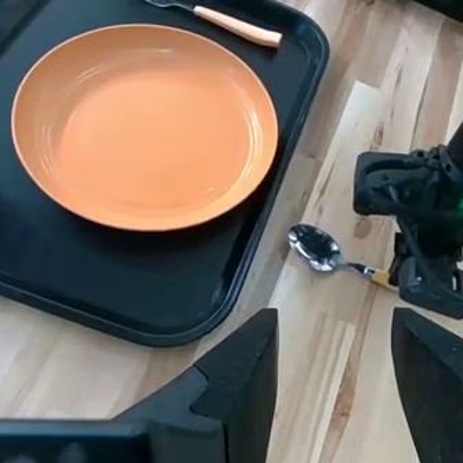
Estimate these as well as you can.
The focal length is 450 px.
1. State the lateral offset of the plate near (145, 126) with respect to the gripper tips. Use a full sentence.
The horizontal offset in the image from the tool tip to the plate is 17.6 cm left.
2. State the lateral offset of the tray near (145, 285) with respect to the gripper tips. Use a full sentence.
The horizontal offset in the image from the tool tip to the tray is 15.4 cm left.
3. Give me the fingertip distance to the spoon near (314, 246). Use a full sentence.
The distance from the fingertips to the spoon near (314, 246) is 35.8 cm.
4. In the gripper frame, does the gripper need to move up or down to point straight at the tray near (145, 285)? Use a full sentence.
In the tool frame, pointing straight at the tray near (145, 285) requires the gripper to move down.
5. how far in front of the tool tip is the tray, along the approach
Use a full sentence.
Ignoring sideways offset, the tray is ahead of the fingertips along the approach axis by 28.1 cm.
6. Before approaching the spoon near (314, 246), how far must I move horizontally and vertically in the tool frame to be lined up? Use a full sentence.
Aligning the claw with the spoon near (314, 246) in gripper coordinates takes 0.3 cm right and 9.8 cm down.
